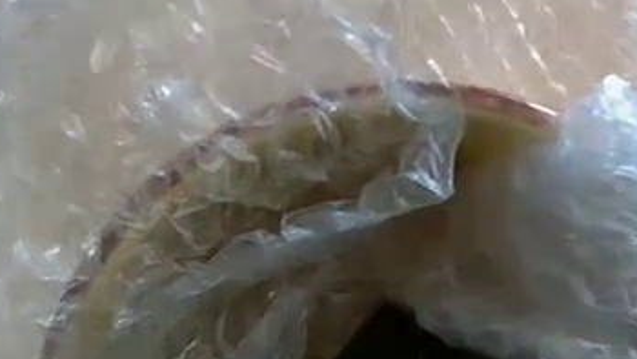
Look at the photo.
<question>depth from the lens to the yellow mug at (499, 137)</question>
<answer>About 90mm.</answer>
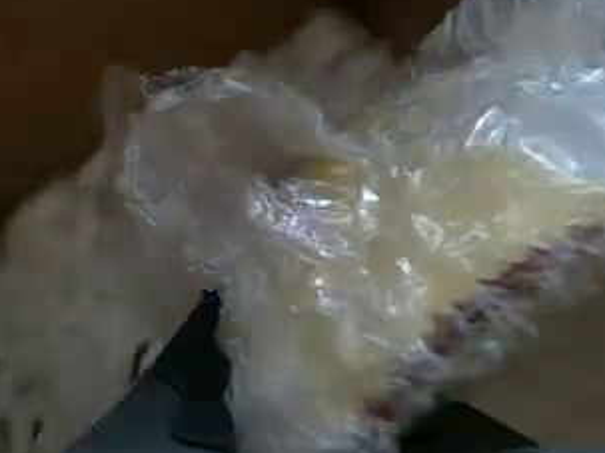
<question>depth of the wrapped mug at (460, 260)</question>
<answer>About 71mm.</answer>
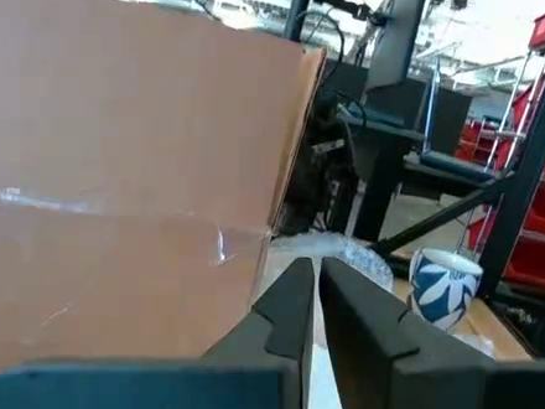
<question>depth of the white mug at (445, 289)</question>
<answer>About 542mm.</answer>
